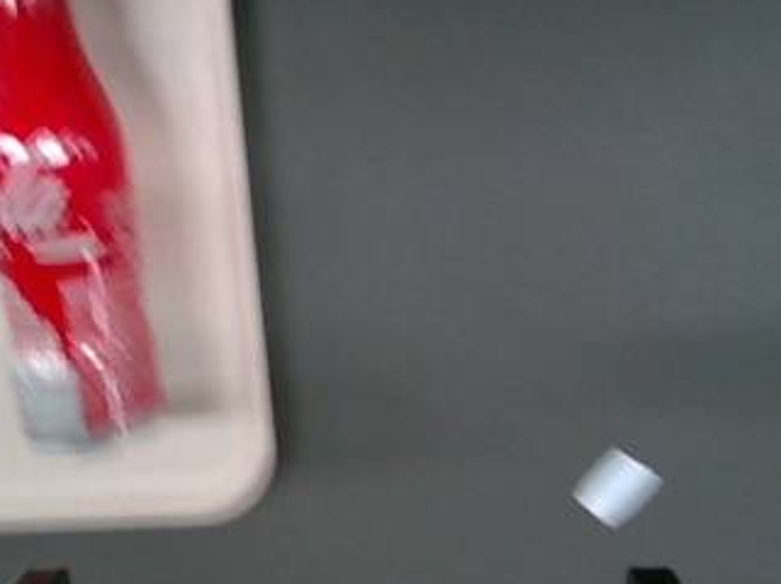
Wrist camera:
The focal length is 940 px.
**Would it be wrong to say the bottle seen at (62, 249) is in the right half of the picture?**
yes

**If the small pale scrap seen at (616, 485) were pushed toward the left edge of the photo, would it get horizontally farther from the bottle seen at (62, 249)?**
no

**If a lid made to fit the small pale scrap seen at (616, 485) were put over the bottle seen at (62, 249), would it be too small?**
yes

